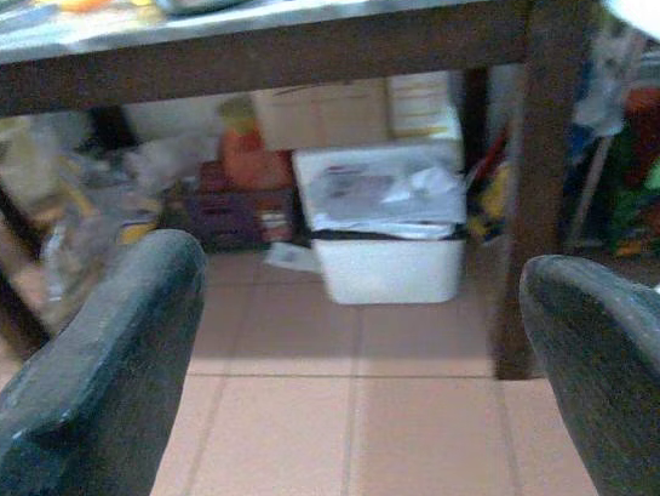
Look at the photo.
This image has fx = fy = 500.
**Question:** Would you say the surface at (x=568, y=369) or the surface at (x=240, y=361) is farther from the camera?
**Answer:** It would be the surface at (x=240, y=361).

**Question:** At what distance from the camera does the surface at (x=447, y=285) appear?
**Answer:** The surface at (x=447, y=285) sits about 106 cm away.

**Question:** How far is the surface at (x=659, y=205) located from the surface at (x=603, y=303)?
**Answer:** Close to 107 cm.

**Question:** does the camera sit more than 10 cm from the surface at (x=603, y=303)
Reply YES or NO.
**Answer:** NO

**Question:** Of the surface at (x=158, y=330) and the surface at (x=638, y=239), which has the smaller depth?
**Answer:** The closer one is the surface at (x=158, y=330).

